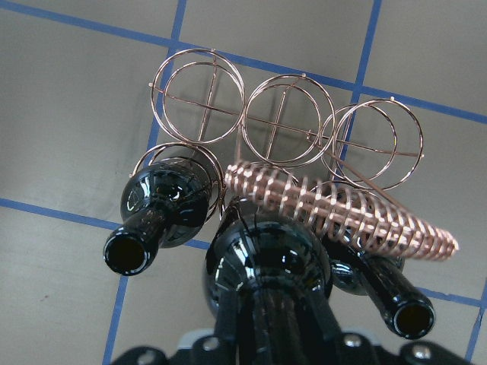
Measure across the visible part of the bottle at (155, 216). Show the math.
Actual size ≈ 6.3 cm
Edge pixels: (130, 178), (175, 245)
Apparent size = √((175 − 130)² + (245 − 178)²) = 81 px
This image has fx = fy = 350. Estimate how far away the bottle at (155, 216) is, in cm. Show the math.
Distance = focal length × actual size ÷ apparent size = 350 × 6.3 ÷ 81 = 27.2 cm
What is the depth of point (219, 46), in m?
0.43
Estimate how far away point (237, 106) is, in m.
0.44
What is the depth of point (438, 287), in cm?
46.7
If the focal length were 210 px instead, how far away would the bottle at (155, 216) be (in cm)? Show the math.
Distance = focal length × actual size ÷ apparent size = 210 × 6.3 ÷ 81 = 16.3 cm
